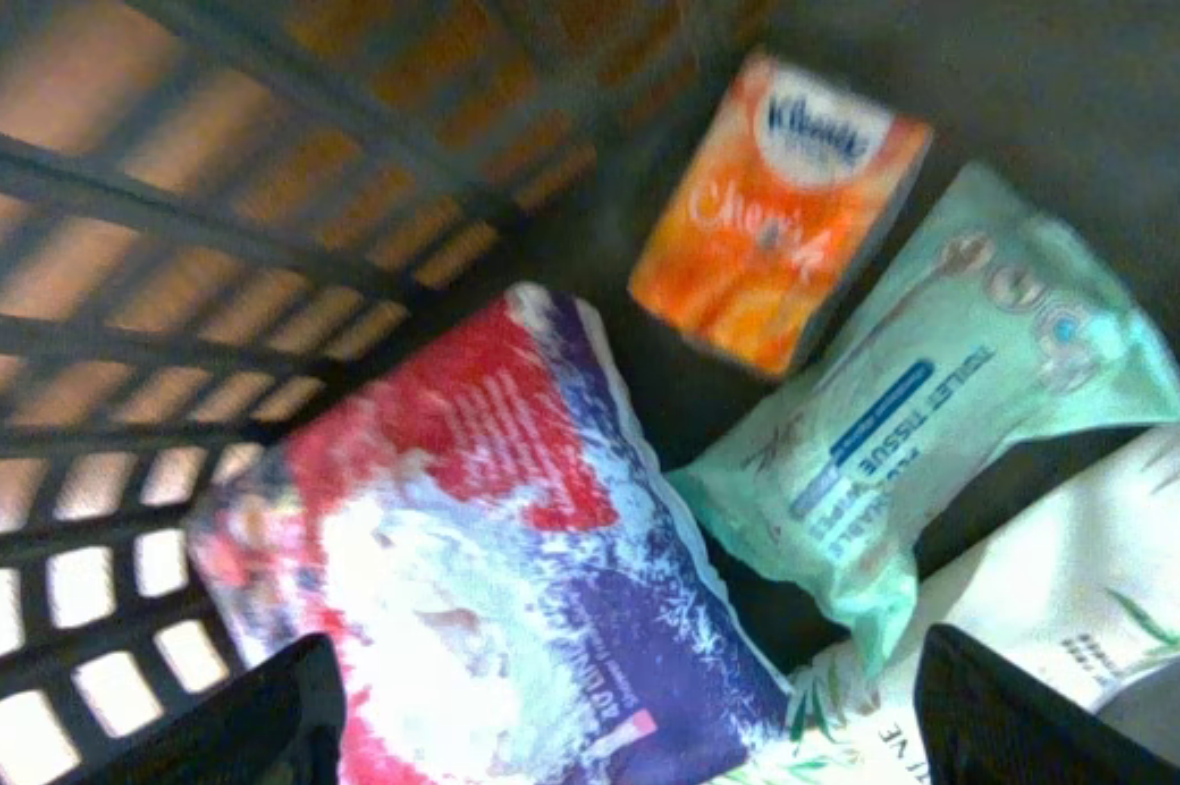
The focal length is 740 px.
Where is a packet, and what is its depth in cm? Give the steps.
Location: (781, 212)
Edges: (710, 345), (844, 92)
Apparent span = √((844 - 710)² + (345 - 92)²) = 286 px
True span ≈ 7.5 cm
Distance from the camera = focal length × true span / apparent span = 740 × 7.5 / 286 = 19.4 cm
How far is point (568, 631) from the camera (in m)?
0.18
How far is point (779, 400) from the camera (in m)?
0.20
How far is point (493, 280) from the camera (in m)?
0.23
